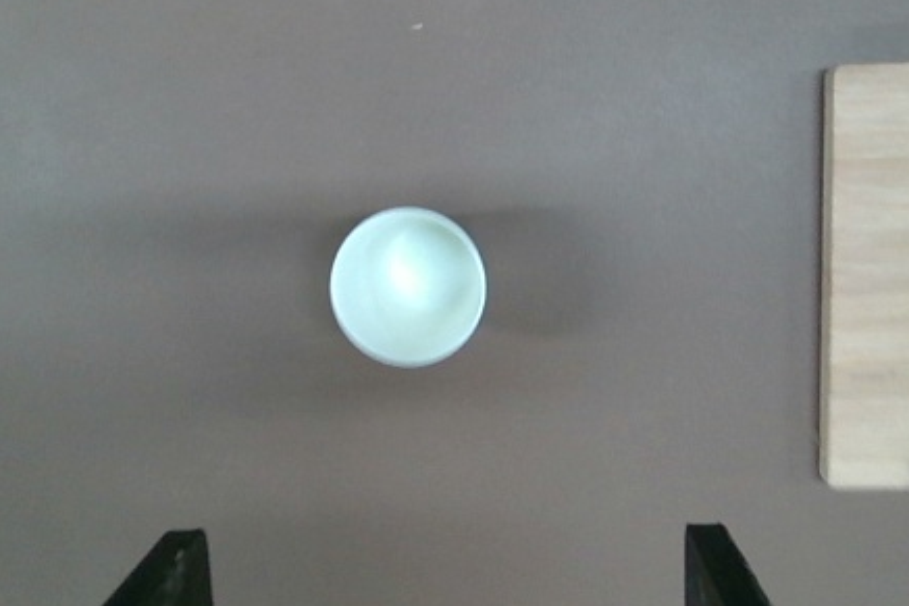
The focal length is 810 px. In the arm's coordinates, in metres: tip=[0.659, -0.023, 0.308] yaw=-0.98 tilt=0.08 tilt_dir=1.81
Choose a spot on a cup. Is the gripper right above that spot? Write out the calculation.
Cup: at (408, 273)
Spot straight below the gripper: (516, 303)
Error right in the image: about -0.052 m
Error up in the image: about 0.024 m
Image right, in the arm's axes = (cos(yaw), sin(yaw)) = (cos(-0.98), sin(-0.98)) = (0.557, -0.830)
Image up, in the arm's axes = (-sin(yaw), cos(yaw)) = (0.830, 0.557)
Move = error right * image right + error up * image up = -0.052 * (0.557, -0.830) + 0.024 * (0.830, 0.557) = (-0.009, 0.057) m
Target = tip + move = (0.659, -0.023) + (-0.009, 0.057) = (0.650, 0.034) m
Length of the move = sqrt((-0.009)^2 + 0.057^2) = 0.058 m
Lined up (within 0.02 m)? 0.058 >= 0.02, so no
